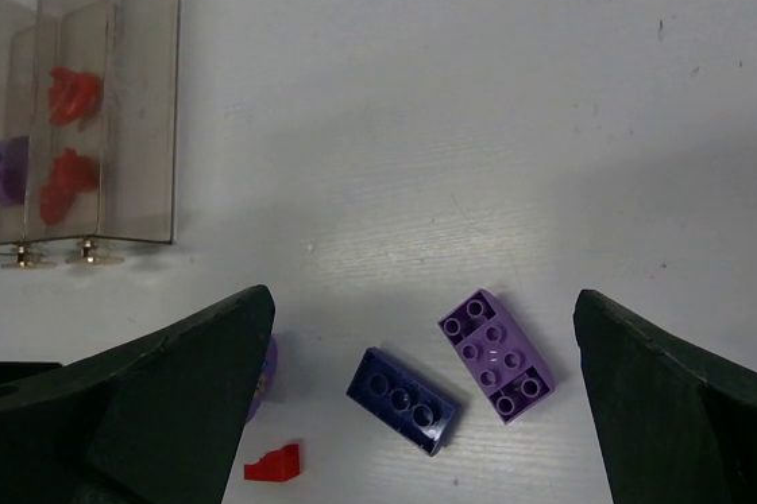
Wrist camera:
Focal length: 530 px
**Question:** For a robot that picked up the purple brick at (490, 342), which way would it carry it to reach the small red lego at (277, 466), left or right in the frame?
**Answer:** left

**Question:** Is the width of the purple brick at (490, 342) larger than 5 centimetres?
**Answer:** no

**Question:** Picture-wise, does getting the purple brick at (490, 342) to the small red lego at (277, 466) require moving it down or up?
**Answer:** down

